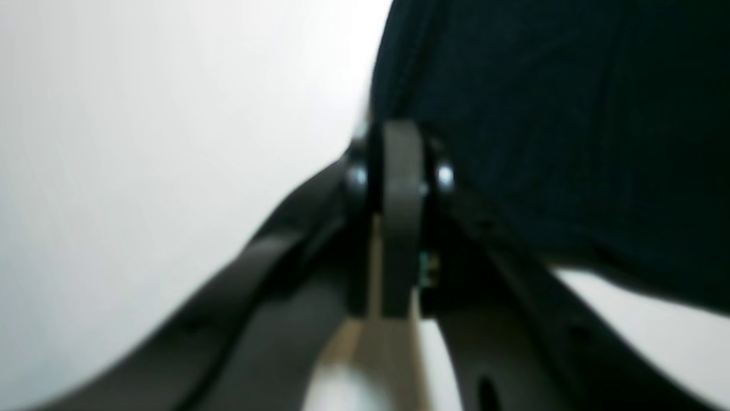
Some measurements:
<question>does the camera sit more than 30 cm from the point at 27,42</question>
<answer>no</answer>
<question>I'd like the distance from the camera to the point at 67,158. [centimetres] A rough figure will do.</question>
<answer>About 14 cm from the camera.</answer>
<question>What's the distance to the point at 42,209 from the camera position, in centimetres? A rough figure will do.</question>
<answer>About 14 cm from the camera.</answer>
<question>Tell me the distance between the camera and the point at 598,216. [centimetres] A rough figure will do.</question>
<answer>Estimated at 15 cm.</answer>
<question>From the camera, how far is the point at 615,249, in centimetres? A rough figure will do.</question>
<answer>Close to 15 cm.</answer>
<question>In this picture, how far from the camera is the point at 531,26, in centimetres? A rough figure will do.</question>
<answer>Roughly 15 cm.</answer>
<question>Range to the point at 225,57, in centimetres? A rough figure will do.</question>
<answer>Approximately 14 cm.</answer>
<question>Kindly provide the distance between the point at 27,42 and the point at 67,158. [centimetres] A rough figure will do.</question>
<answer>~4 cm</answer>
